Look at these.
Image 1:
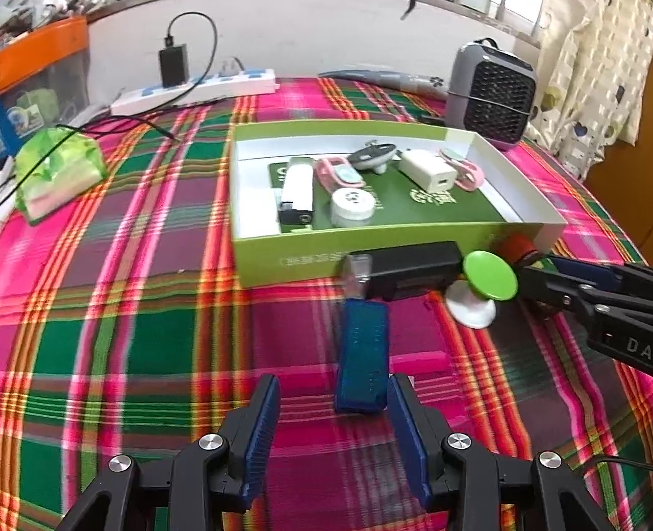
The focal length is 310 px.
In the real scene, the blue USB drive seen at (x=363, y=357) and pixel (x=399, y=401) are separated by 4 centimetres, point to point.
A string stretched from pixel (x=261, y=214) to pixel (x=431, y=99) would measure 44 centimetres.
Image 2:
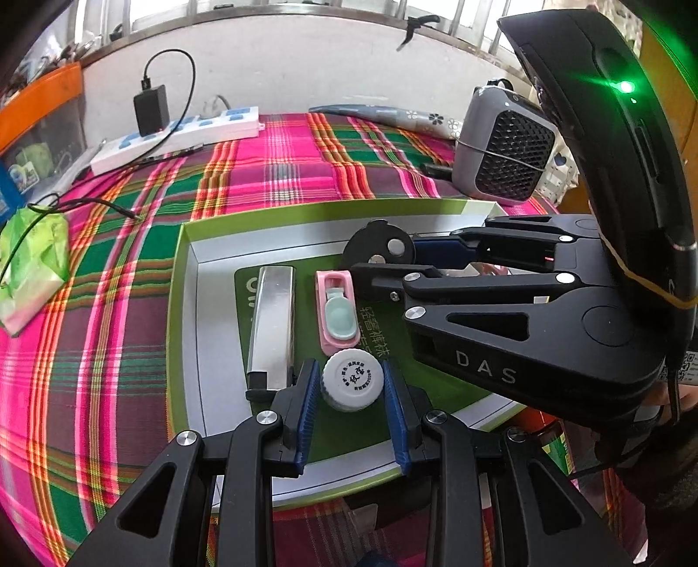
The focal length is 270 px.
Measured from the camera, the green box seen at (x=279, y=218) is 15 centimetres away.
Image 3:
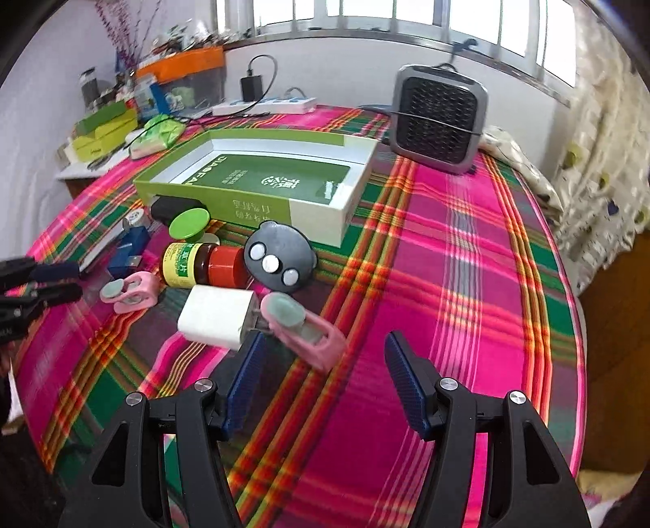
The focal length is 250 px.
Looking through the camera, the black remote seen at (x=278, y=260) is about 15 centimetres away.
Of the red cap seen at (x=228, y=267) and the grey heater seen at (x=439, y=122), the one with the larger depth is the grey heater.
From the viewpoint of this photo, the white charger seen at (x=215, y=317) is 12 centimetres away.
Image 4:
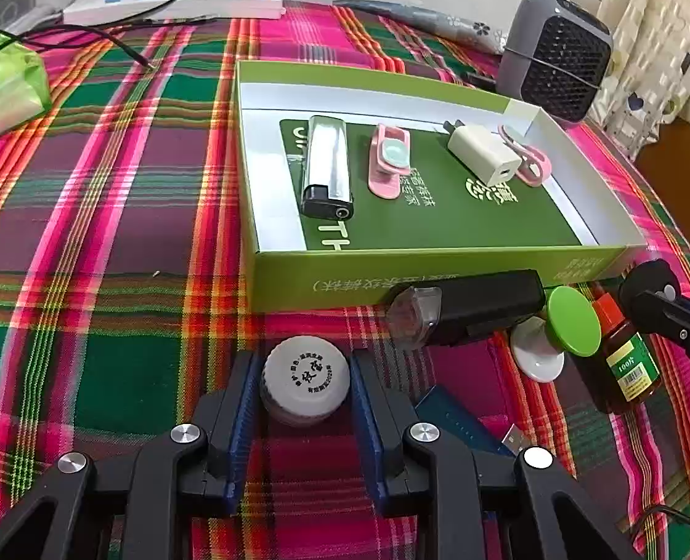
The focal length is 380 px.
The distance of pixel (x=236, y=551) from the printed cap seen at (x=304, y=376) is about 6 centimetres.
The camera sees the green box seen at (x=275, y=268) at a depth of 12 centimetres.
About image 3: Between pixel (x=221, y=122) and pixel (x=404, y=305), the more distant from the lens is pixel (x=221, y=122).
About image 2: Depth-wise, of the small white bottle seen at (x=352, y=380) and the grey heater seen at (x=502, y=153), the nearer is the small white bottle.
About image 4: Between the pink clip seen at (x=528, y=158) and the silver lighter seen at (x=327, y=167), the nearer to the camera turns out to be the silver lighter.
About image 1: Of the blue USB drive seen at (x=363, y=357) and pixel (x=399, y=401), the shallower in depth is pixel (x=399, y=401).
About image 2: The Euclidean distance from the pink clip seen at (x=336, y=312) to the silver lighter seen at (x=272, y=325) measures 3 centimetres.
